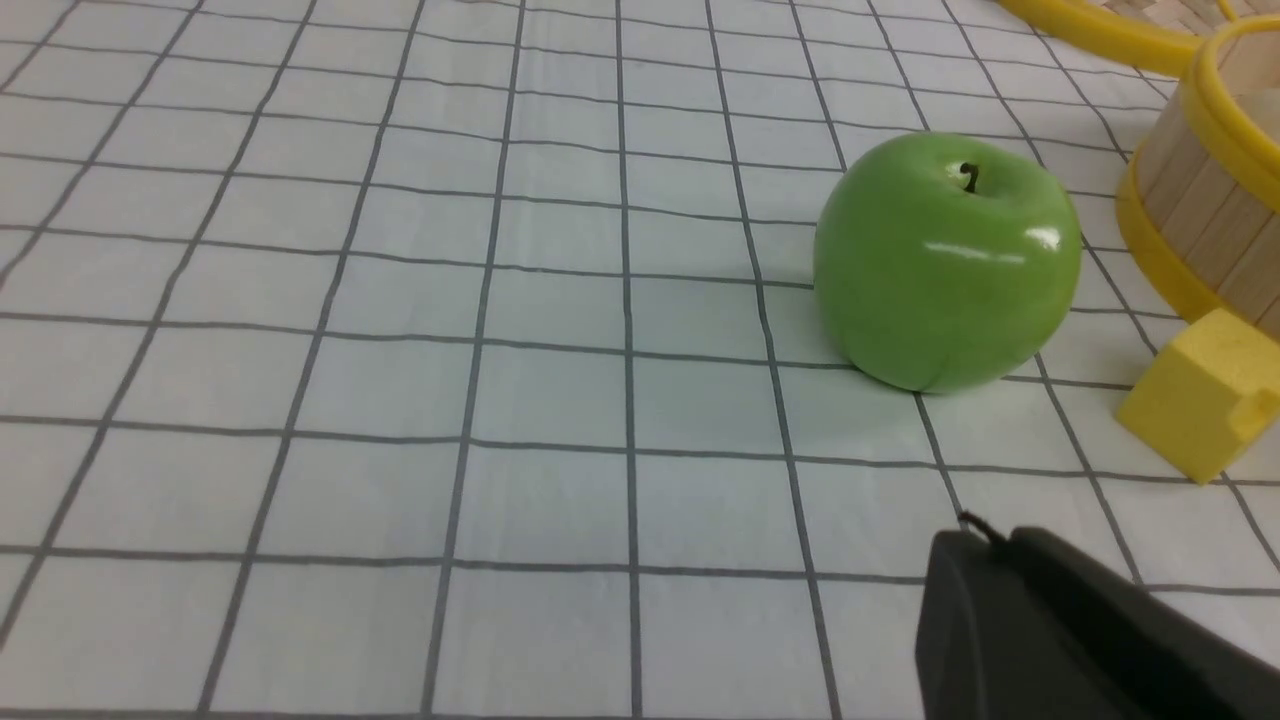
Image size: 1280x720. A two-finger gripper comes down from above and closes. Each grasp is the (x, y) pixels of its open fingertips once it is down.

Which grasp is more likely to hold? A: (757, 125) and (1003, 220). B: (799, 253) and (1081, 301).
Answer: B

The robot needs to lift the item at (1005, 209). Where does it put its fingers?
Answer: [[802, 212], [1084, 327]]

